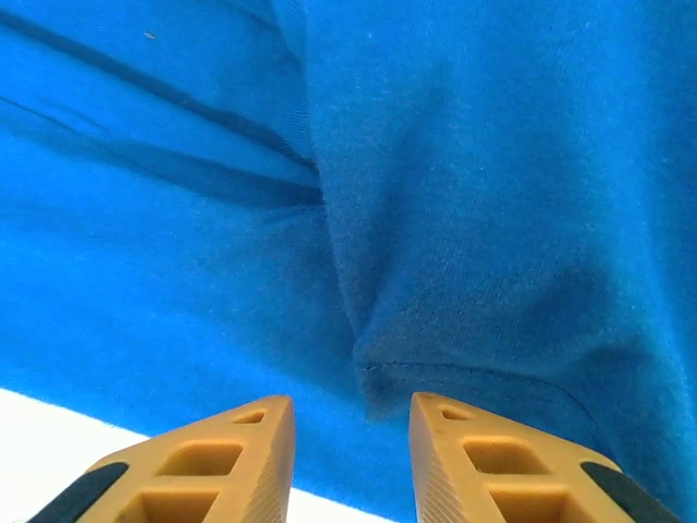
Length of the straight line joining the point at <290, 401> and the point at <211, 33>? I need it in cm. approx 8.0 centimetres
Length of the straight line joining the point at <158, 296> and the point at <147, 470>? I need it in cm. approx 6.1 centimetres
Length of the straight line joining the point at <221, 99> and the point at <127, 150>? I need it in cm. approx 2.8 centimetres
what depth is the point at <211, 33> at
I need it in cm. Somewhere near 9.3 centimetres.
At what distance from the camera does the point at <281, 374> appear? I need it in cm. About 11.5 centimetres.
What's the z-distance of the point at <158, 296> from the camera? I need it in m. I'd say 0.116 metres.
